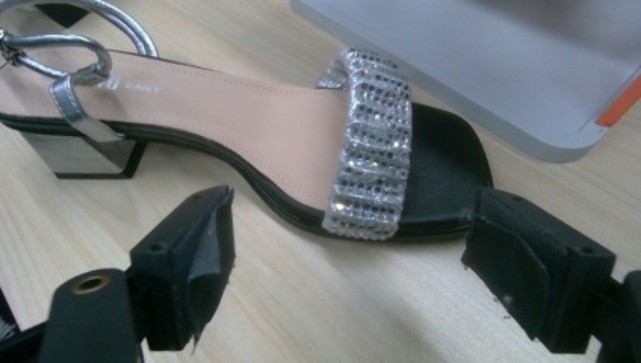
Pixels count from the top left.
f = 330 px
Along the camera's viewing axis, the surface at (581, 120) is 0.17 meters out.
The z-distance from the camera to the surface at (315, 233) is 0.16 meters.
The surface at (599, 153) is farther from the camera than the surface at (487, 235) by 0.08 meters.
